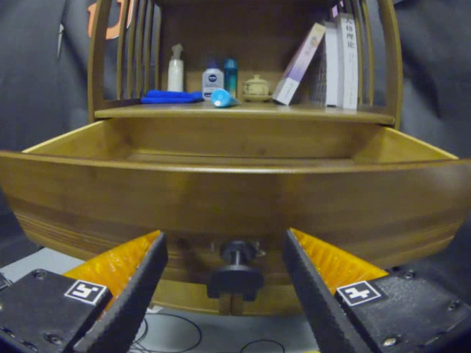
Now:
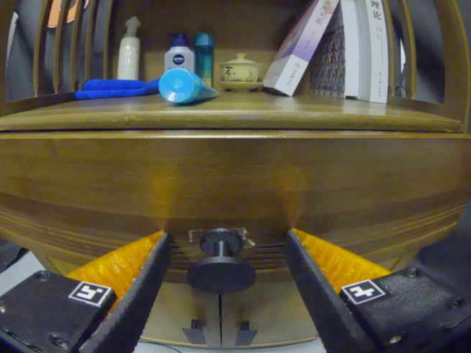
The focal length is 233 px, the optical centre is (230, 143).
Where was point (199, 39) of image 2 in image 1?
[226, 63]
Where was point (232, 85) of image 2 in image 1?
[251, 97]
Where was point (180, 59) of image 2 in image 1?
[214, 78]
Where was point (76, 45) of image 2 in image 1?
[135, 62]
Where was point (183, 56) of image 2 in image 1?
[216, 76]
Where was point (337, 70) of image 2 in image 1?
[323, 86]
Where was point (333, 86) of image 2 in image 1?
[321, 98]
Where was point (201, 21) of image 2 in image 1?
[227, 47]
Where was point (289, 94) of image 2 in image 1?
[286, 104]
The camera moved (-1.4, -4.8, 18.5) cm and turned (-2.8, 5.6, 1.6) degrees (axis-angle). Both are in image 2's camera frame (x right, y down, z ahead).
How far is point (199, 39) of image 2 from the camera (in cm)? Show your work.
Match in image 1: (226, 63)
Lens distortion: too large to triangulate
Depth ≈ 43.3 cm
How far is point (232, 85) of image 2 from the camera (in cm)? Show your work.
Match in image 1: (251, 97)
Lens distortion: too large to triangulate
Depth ≈ 41.7 cm
